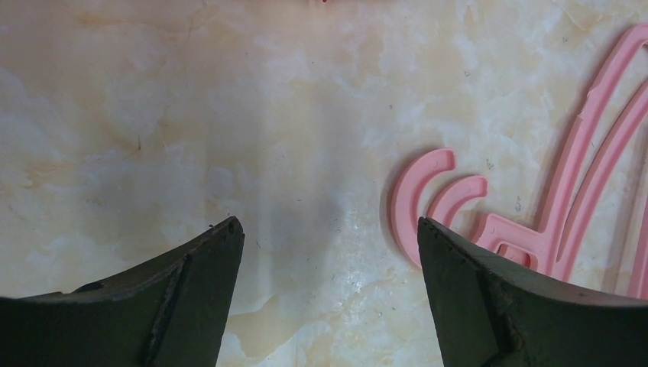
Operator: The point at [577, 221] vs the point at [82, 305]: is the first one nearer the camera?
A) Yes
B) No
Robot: B
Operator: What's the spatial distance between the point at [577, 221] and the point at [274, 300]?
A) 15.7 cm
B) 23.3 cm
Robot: B
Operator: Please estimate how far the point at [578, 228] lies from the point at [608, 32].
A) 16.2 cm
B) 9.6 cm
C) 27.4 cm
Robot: A
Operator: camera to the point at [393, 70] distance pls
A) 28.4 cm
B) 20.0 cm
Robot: B
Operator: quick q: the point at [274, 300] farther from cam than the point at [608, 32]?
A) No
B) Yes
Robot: A
